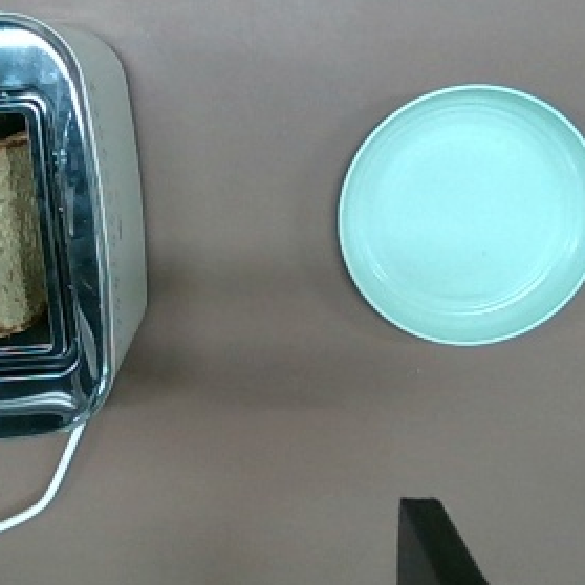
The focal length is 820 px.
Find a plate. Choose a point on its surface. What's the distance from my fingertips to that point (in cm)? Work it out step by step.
Where the fingertips would meet: at (161, 511), depth ≈ 16.4 cm
Plate: at (472, 196), depth ≈ 61.7 cm
Forward = object depth - fingertip depth = 61.7 - 16.4 = 45.3 cm
Right of the fingertips ≈ 20.9 cm
Down from the fingertips ≈ -6.9 cm
Distance = √(forward² + right² + down²) = √(45.3² + 20.9² + (-6.9)²) = 50.4 cm
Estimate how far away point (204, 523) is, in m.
0.680
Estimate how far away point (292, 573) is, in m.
0.683
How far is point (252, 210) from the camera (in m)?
0.633
